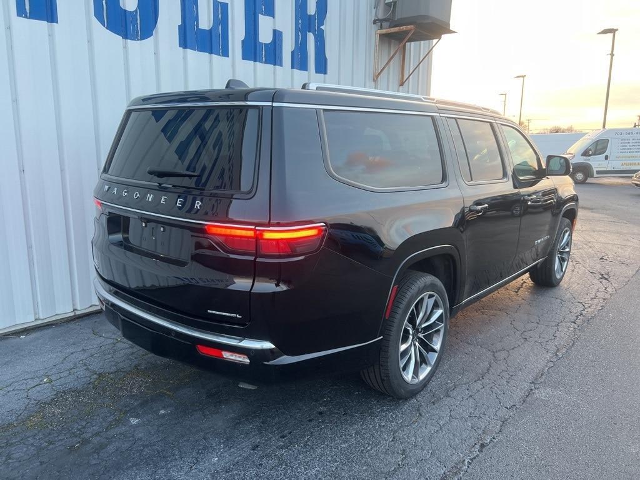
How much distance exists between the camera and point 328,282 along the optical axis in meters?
2.46

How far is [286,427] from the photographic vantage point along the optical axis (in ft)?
9.64

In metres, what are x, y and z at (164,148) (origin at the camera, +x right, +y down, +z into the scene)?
(-0.89, -0.53, 2.76)

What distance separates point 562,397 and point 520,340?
97cm

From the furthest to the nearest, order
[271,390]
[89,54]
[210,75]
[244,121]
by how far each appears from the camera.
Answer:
[210,75] > [89,54] > [271,390] > [244,121]

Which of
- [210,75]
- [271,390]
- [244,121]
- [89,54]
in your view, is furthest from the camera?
[210,75]

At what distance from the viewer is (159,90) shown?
4922 mm

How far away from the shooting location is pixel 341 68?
712 centimetres

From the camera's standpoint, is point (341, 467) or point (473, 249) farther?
point (473, 249)

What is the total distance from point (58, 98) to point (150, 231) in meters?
2.41

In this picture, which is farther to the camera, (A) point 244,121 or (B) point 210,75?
(B) point 210,75

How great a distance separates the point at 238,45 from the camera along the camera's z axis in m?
5.55

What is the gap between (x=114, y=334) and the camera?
168 inches

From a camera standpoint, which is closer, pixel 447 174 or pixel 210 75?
pixel 447 174

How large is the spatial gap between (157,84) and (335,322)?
3.54 meters

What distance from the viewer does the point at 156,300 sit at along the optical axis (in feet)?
8.75

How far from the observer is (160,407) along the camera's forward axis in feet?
10.3

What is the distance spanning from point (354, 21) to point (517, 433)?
20.5ft

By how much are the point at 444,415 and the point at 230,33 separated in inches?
180

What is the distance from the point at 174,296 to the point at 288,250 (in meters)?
0.71

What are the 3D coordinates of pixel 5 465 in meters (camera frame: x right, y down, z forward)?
(-1.70, 1.22, 2.60)

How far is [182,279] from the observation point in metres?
2.47

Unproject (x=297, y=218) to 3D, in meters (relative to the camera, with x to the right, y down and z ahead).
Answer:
(-0.11, -0.10, 2.31)
